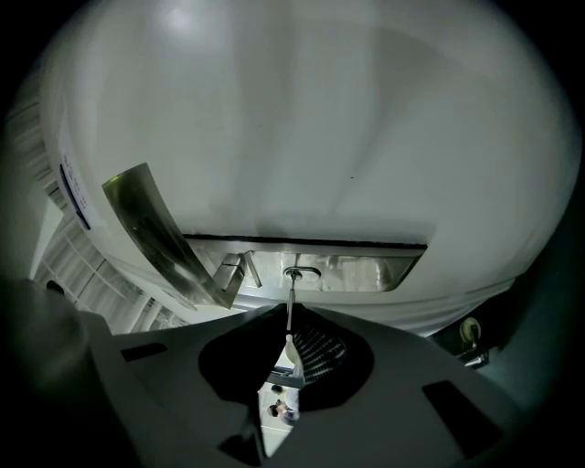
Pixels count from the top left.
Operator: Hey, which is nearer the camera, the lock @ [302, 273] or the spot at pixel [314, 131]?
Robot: The spot at pixel [314, 131].
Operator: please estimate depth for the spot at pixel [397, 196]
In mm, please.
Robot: 82 mm.
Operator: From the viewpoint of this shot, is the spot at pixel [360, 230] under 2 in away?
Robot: Nope.
